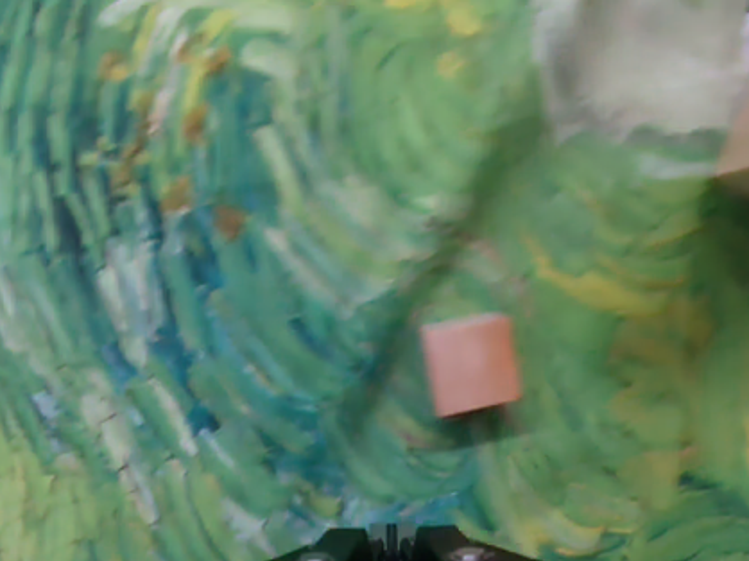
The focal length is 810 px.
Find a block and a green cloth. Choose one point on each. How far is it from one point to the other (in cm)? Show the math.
Block: at (466, 343), depth ≈ 29.3 cm
Green cloth: at (172, 196), depth ≈ 30.8 cm
Offset in the image plane ≈ 12.4 cm
Depth offset = 30.8 - 29.3 = 1.5 cm
Total distance = √(offset in the image plane² + depth offset²) = √(12.4² + 1.5²) = 12.5 cm
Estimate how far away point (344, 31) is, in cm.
31.1
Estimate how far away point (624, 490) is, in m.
0.332
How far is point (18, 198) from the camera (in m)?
0.302
